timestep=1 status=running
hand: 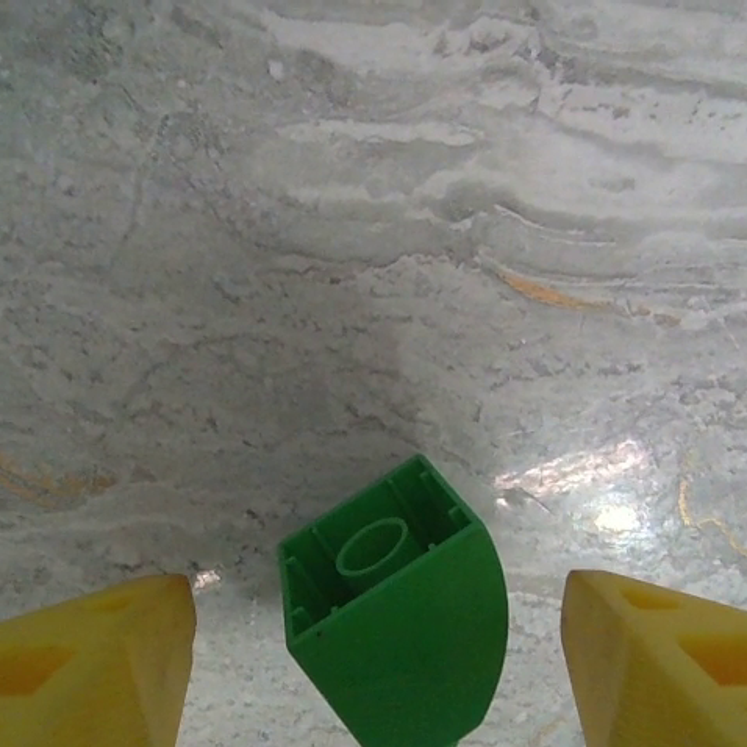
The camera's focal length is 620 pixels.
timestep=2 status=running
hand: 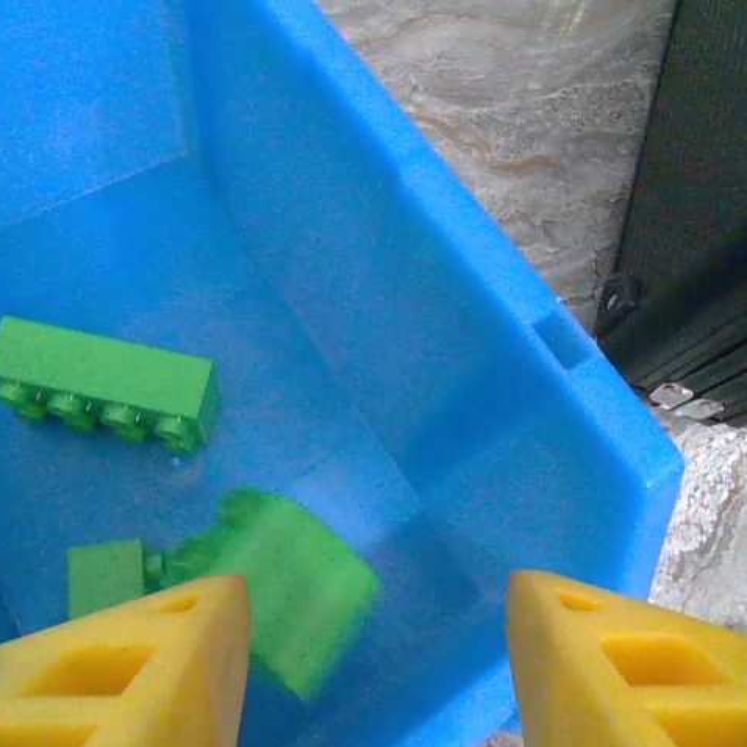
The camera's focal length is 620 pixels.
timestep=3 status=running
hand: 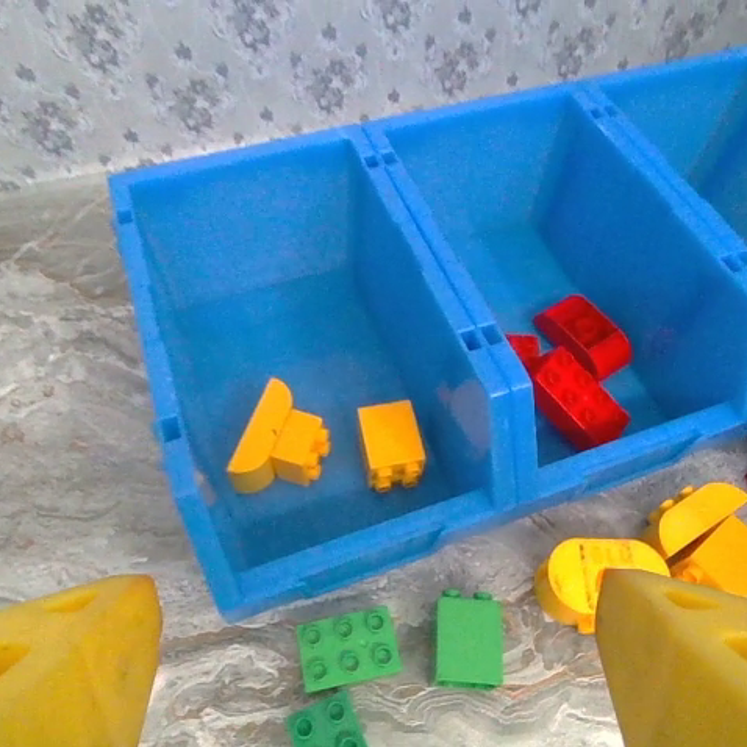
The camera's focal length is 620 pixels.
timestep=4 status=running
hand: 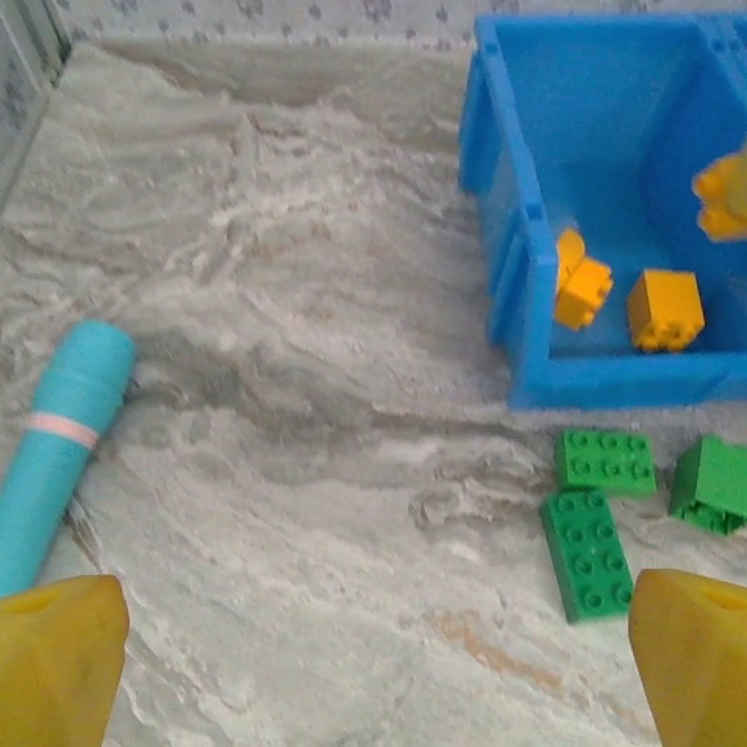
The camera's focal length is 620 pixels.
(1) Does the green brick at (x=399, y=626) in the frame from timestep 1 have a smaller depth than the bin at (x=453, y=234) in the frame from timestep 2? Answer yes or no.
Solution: yes
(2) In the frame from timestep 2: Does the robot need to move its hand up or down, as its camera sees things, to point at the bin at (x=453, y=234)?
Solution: up
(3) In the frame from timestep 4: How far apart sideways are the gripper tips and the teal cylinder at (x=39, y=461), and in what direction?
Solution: left 171 millimetres
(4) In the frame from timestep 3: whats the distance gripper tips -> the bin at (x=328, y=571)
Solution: around 210 millimetres
